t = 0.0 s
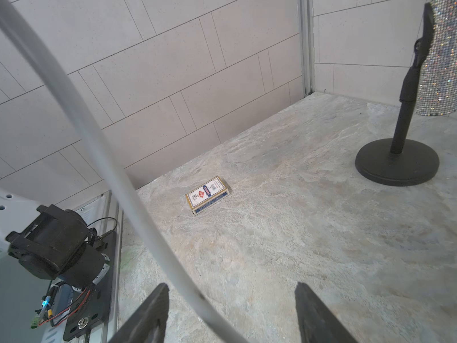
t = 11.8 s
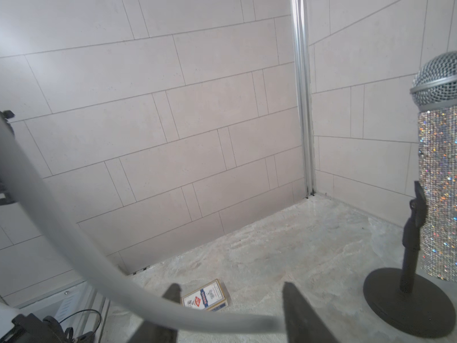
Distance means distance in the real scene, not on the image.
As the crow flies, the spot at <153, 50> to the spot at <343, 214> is 68 cm.
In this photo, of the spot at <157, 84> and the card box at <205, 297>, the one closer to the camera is the card box at <205, 297>.
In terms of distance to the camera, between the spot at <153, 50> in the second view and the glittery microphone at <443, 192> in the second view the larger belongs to the spot at <153, 50> in the second view.
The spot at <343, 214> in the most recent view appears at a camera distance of 55 cm.
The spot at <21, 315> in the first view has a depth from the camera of 37 cm.
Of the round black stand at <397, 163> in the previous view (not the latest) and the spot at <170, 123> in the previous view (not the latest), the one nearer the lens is the round black stand at <397, 163> in the previous view (not the latest).
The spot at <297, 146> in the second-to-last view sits 48 cm from the camera.
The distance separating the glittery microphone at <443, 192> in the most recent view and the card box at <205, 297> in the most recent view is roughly 42 cm.
